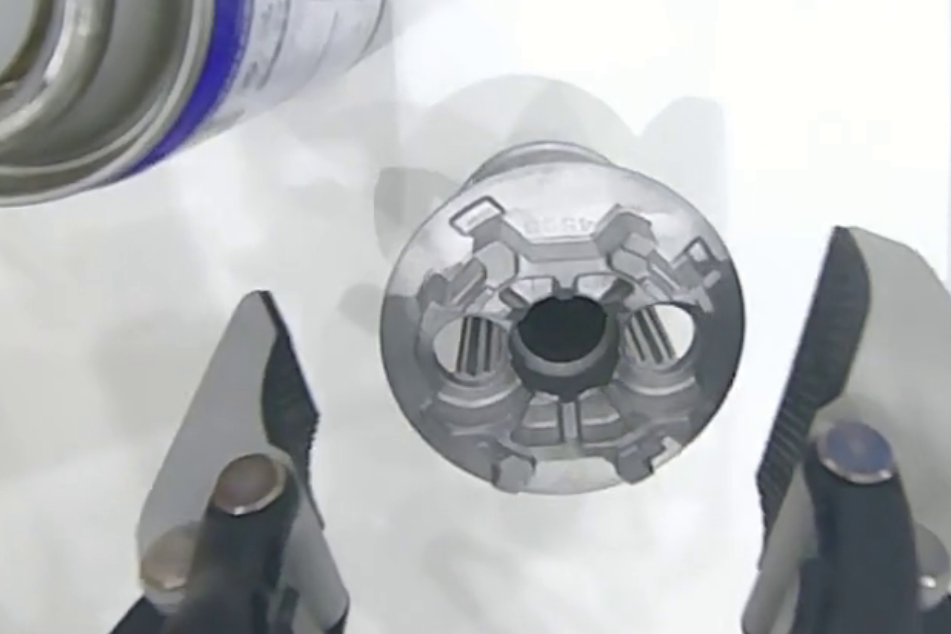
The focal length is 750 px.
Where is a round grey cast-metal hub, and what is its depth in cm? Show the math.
Position in the image: (565, 319)
Edges: (439, 449), (685, 203)
Size in pixels = √((685 - 439)² + (449 - 203)²) = 348 px
True size ≈ 5.4 cm
Distance = focal length · true size / size in pixels = 750 · 5.4 / 348 = 11.6 cm
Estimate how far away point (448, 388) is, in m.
0.116
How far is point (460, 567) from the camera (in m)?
0.205
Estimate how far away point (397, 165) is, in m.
0.164
